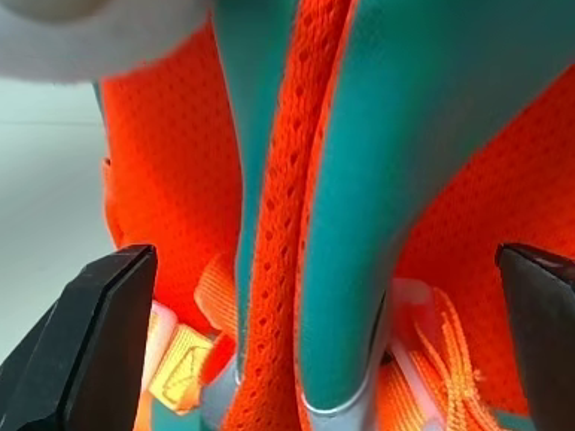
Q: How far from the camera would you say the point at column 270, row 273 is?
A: 113 mm
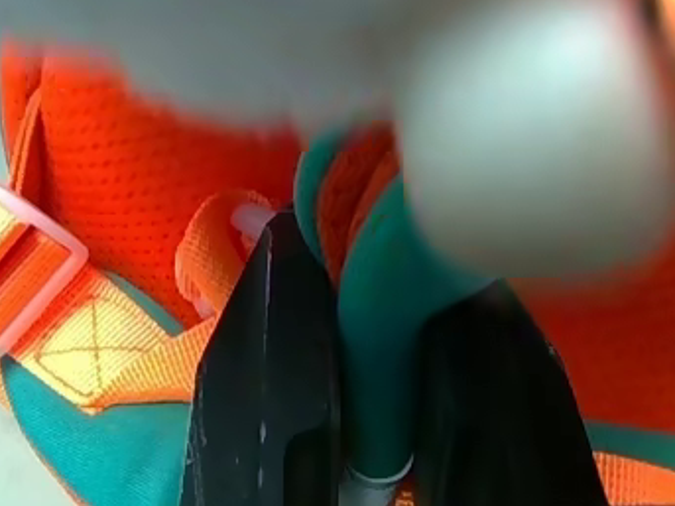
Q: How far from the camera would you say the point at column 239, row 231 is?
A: 136 mm
